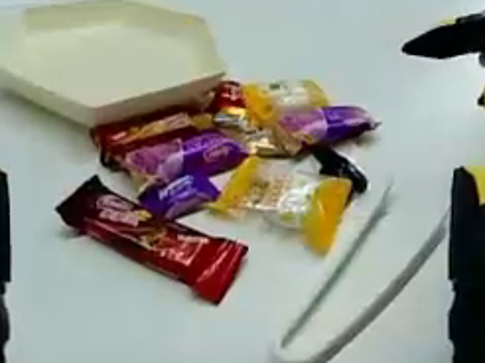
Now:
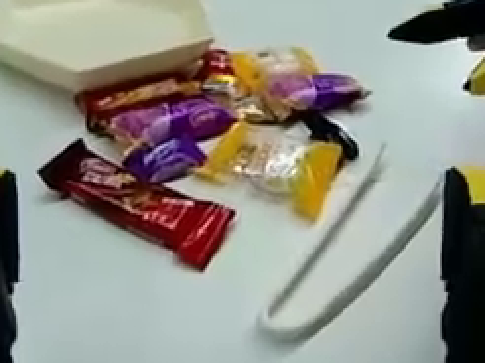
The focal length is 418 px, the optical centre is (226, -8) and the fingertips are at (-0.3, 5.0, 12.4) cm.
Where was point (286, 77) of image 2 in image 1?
[297, 111]
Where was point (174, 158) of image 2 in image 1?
[188, 194]
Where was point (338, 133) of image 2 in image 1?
[347, 167]
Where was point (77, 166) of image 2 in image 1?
[94, 203]
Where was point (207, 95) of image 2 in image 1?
[220, 129]
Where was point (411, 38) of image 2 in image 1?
[424, 53]
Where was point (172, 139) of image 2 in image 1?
[186, 174]
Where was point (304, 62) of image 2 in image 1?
[314, 94]
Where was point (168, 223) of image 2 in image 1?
[184, 260]
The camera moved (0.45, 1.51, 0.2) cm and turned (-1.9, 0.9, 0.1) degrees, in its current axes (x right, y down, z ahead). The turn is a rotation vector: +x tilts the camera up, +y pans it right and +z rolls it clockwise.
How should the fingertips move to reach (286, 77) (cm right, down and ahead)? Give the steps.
In image 1: (297, 111)
Lens distortion: too large to triangulate
Depth by eye ≈ 30.3 cm
Right of the camera ≈ 4.5 cm
Down from the camera ≈ 6.3 cm
Offset = (right, down, depth) − fingertips = (4.5, 6.3, 30.3) − (-0.3, 5.0, 12.4) = (4.8, 1.3, 17.9) cm
Between the fingers? no
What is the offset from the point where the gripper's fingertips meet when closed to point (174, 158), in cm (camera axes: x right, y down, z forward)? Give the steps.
In image 1: (188, 194)
Lens distortion: too large to triangulate
Depth by eye ≈ 21.4 cm
Right of the camera ≈ -2.8 cm
Down from the camera ≈ 9.1 cm
Offset = (right, down, depth) − fingertips = (-2.8, 9.1, 21.4) − (-0.3, 5.0, 12.4) = (-2.5, 4.1, 9.0) cm
Between the fingers? no
